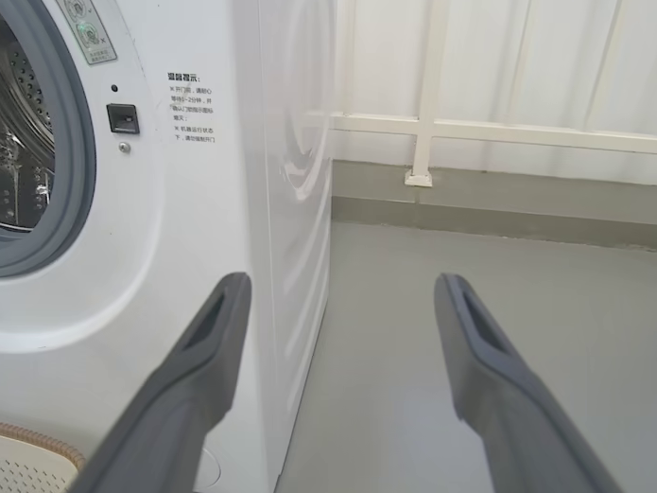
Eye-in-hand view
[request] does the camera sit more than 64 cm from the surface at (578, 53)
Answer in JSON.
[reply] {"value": true}
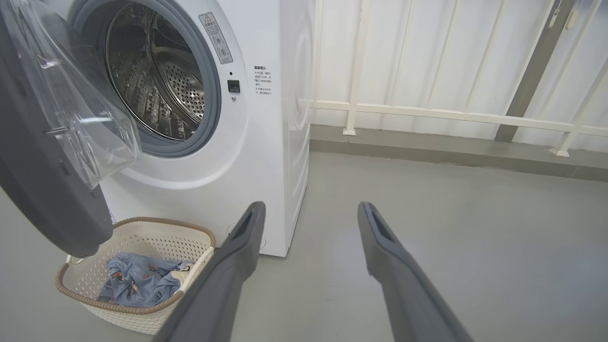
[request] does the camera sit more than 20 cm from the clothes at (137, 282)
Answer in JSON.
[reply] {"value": true}
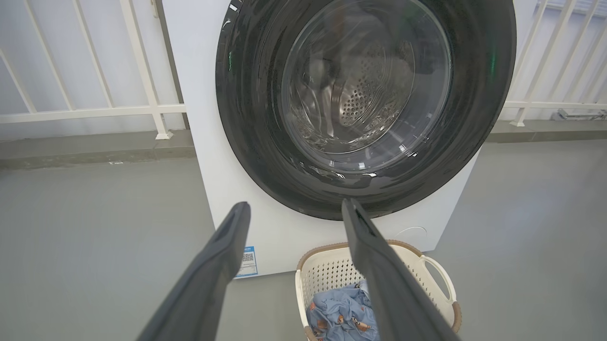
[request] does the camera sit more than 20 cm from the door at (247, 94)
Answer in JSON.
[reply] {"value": true}
